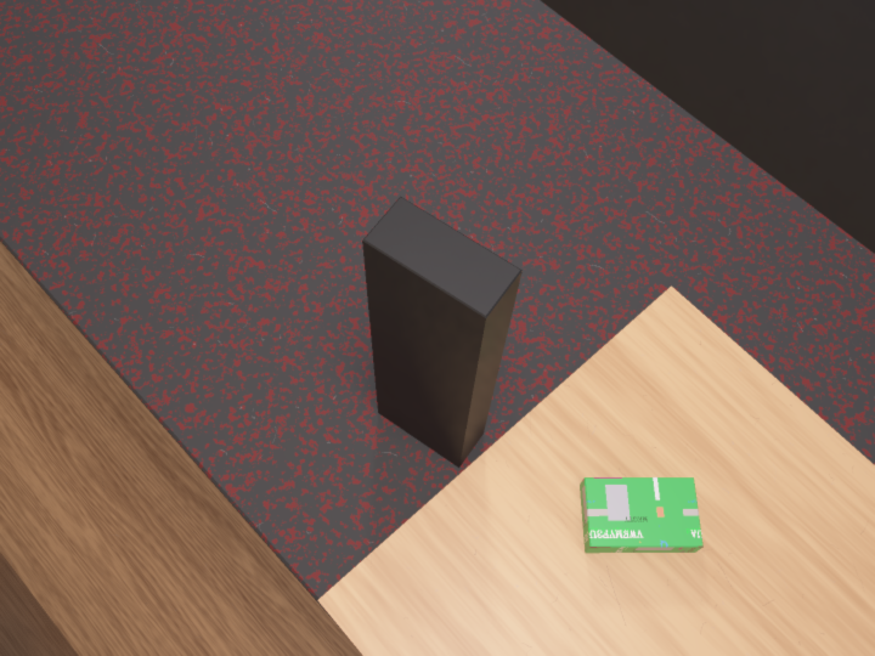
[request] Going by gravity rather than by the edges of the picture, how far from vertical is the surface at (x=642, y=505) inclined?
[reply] 90°
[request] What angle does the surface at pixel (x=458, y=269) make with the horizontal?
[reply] 0°
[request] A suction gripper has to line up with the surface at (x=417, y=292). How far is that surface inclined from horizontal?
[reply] 90°
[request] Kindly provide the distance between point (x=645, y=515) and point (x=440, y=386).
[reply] 18.7 cm
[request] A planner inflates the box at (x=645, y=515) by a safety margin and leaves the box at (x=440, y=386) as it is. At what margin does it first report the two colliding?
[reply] 7.8 cm
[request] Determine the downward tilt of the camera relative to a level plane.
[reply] 65°
